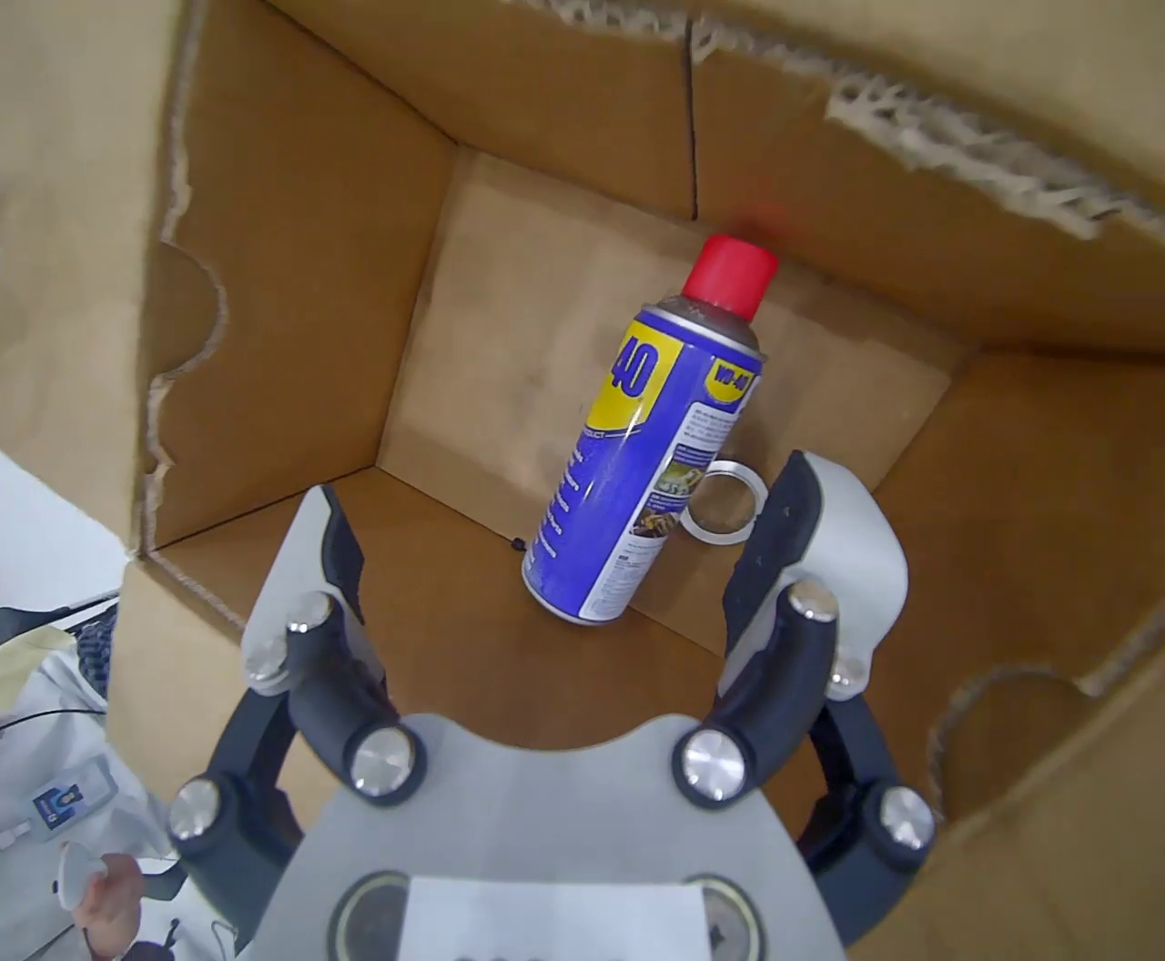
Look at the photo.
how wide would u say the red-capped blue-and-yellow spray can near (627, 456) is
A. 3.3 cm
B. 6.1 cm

B

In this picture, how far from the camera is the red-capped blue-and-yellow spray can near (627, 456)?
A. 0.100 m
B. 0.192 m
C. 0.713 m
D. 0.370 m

B

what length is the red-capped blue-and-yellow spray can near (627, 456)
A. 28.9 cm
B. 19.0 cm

B

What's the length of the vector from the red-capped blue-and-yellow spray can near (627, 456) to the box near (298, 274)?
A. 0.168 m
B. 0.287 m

A

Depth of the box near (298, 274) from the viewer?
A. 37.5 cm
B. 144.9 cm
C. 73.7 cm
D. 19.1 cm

D

